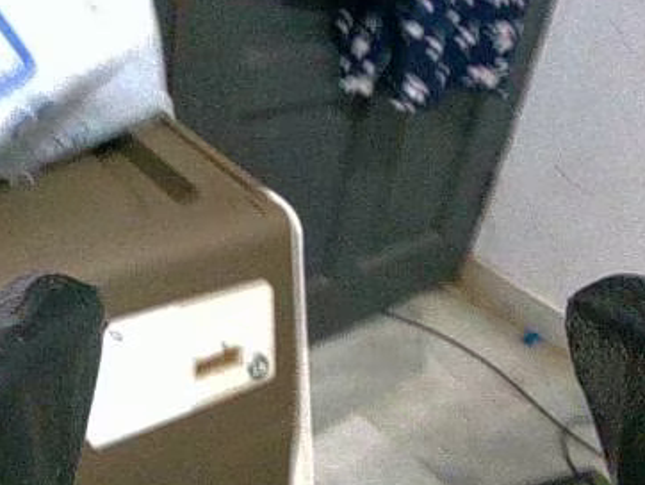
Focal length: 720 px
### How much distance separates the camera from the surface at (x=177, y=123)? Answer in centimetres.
42.5

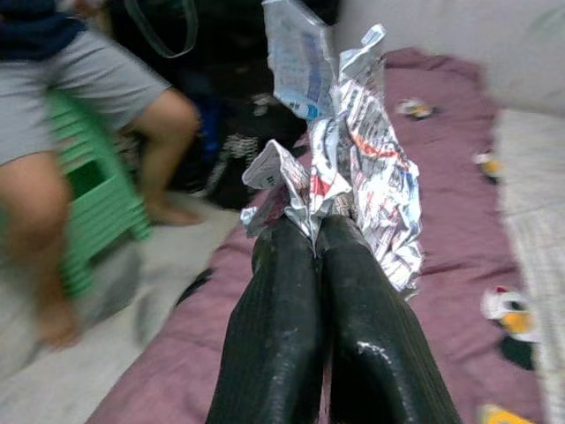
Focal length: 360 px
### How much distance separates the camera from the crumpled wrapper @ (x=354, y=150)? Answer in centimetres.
12.4

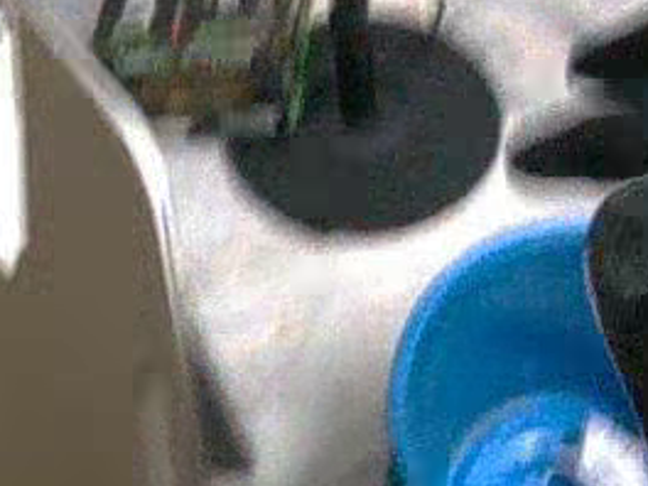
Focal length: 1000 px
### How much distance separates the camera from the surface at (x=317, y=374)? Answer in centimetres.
91.4

